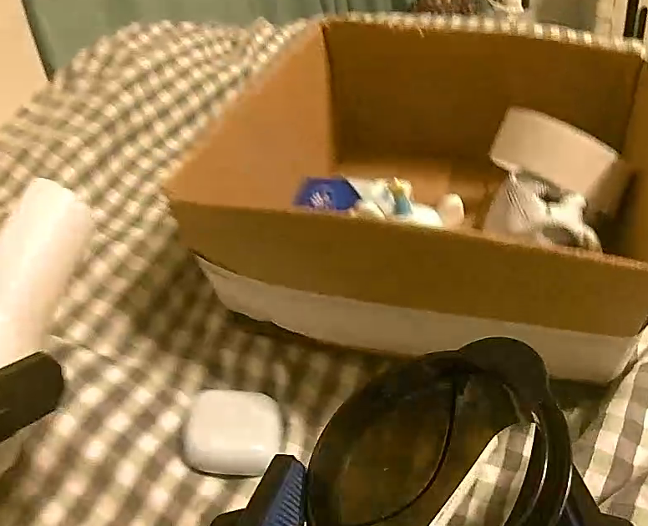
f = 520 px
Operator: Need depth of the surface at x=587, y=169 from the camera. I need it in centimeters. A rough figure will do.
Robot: The camera is 23 centimeters from the surface at x=587, y=169.
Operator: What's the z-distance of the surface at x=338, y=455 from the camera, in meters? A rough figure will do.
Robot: Its depth is about 0.11 meters.
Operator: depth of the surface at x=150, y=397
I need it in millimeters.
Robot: 250 millimeters.
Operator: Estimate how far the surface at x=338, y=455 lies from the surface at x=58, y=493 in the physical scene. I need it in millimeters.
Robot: Approximately 172 millimeters.
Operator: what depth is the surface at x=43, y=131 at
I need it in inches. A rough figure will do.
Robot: Roughly 14 inches.
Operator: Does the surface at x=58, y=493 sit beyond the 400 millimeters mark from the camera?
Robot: no
